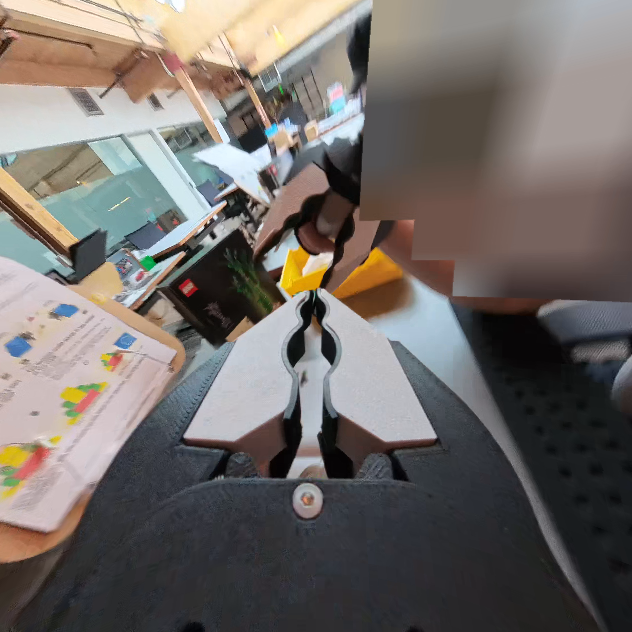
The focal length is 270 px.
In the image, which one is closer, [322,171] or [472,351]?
[322,171]

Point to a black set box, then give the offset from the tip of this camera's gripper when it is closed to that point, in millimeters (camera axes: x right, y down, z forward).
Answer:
(219,294), offset (-187, -27, 361)

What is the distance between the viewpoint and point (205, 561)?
0.04m

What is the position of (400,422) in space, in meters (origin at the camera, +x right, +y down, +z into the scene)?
(0.022, 0.027, 0.068)

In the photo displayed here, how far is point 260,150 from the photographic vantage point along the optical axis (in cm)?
431.0

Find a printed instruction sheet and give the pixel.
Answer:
(68, 376)

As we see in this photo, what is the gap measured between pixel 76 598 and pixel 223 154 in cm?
170.4

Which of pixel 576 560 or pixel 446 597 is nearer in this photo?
pixel 446 597

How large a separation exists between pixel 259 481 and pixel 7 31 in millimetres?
5080

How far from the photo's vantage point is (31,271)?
42.3 centimetres

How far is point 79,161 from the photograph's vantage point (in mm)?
4305

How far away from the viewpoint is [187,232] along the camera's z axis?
2.56 metres

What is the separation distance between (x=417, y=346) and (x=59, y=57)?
22.894 feet

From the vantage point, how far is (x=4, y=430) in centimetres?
32.2

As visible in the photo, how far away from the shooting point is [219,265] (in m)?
0.51

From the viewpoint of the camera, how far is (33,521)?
30.1cm

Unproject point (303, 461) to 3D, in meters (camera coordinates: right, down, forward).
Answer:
(-0.019, 0.214, 0.391)

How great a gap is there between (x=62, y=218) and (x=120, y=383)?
5.03m

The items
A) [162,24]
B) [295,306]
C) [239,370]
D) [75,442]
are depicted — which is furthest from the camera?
[162,24]

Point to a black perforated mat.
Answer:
(547, 444)
